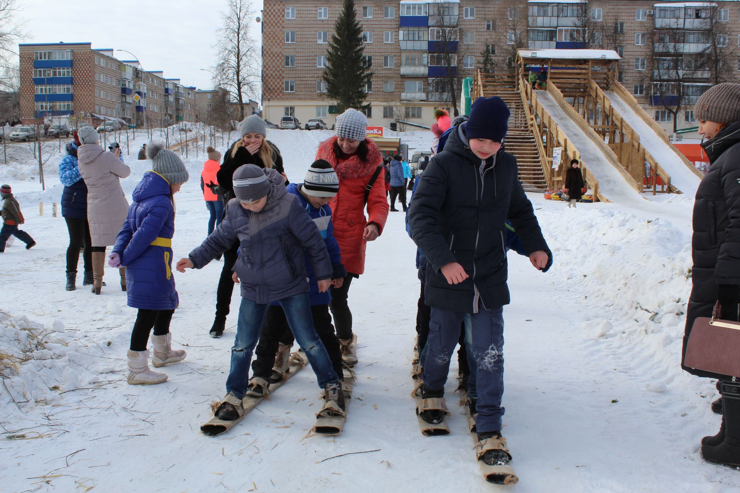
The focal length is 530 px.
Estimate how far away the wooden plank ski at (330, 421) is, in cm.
301.2
